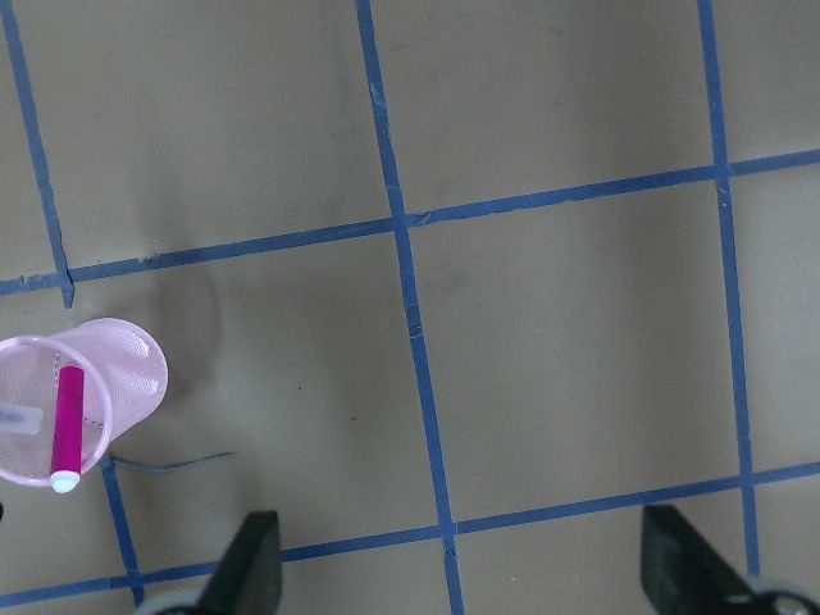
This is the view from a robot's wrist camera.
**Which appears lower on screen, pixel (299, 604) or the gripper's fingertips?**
In the picture, pixel (299, 604) appears lower than the gripper's fingertips.

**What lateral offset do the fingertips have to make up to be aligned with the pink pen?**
Looks like 214 mm to the left.

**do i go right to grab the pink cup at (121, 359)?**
No.

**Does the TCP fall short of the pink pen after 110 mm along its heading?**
Yes.

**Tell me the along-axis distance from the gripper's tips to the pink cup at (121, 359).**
Approx. 225 mm.

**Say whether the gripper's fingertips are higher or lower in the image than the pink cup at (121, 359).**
The gripper's fingertips are lower in the image.

